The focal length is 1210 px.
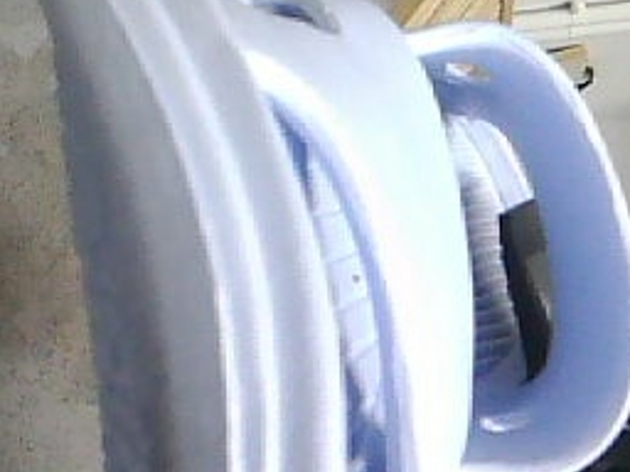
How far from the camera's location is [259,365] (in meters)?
0.093

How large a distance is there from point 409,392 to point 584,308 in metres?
0.130

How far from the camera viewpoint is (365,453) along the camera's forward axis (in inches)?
5.67

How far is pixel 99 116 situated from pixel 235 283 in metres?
0.022

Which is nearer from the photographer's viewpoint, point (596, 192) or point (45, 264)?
point (596, 192)

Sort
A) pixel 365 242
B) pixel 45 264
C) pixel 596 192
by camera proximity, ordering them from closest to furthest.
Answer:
pixel 365 242
pixel 596 192
pixel 45 264

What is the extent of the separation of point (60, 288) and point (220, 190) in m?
0.524

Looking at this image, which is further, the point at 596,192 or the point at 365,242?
the point at 596,192

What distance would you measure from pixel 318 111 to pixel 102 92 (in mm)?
33

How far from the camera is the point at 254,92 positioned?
0.105 metres

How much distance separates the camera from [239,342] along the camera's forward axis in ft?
0.306

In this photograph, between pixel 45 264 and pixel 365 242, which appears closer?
pixel 365 242

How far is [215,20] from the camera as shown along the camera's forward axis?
111 millimetres

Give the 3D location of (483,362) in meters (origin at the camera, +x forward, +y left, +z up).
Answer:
(0.307, -0.042, -0.032)

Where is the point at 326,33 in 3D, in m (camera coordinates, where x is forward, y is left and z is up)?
(0.154, -0.001, 0.026)

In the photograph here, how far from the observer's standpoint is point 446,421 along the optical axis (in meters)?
0.151

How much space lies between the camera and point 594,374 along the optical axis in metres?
0.263

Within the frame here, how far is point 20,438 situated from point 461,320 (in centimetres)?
41.2

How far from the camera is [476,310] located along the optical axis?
31.9cm

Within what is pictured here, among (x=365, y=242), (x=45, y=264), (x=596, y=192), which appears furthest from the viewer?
(x=45, y=264)

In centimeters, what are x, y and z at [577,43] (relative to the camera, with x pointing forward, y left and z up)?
(153.9, -32.4, 24.0)

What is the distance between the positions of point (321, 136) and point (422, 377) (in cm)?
3.3

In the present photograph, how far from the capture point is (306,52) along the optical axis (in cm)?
13.7
